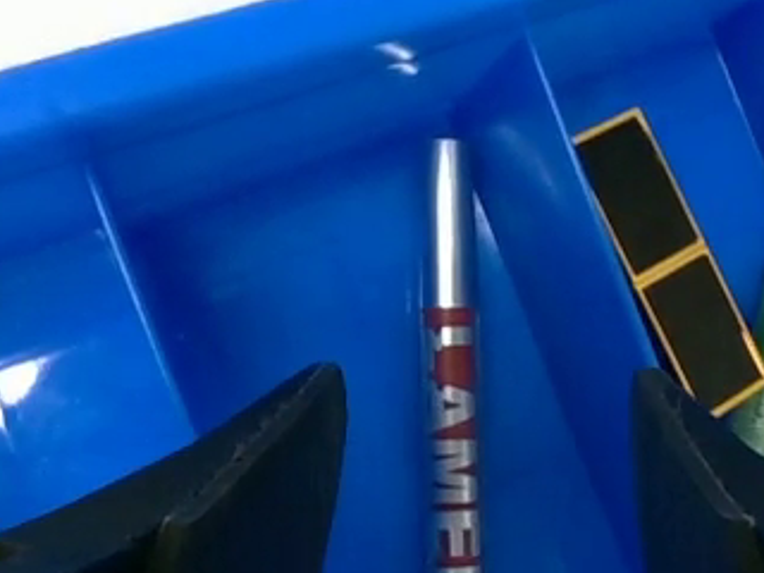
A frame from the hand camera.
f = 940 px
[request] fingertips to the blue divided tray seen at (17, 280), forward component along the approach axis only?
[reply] 4 cm
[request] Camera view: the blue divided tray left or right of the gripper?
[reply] Left
